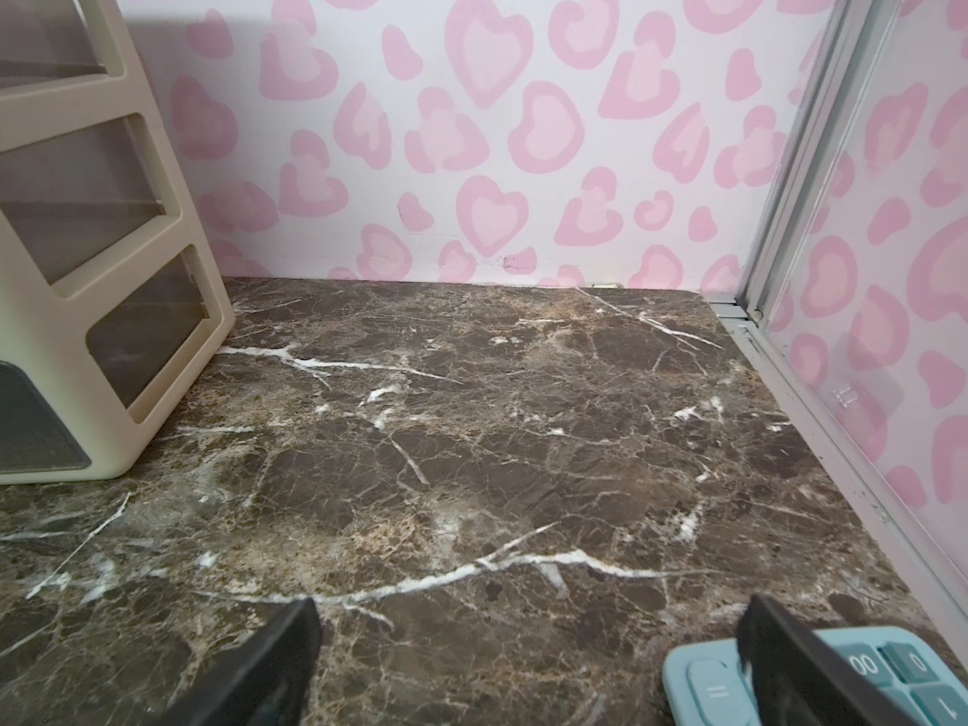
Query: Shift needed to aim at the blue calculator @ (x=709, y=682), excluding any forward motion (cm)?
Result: 7.1 centimetres to the right, 9.2 centimetres down
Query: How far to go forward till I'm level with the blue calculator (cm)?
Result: 4.3 centimetres
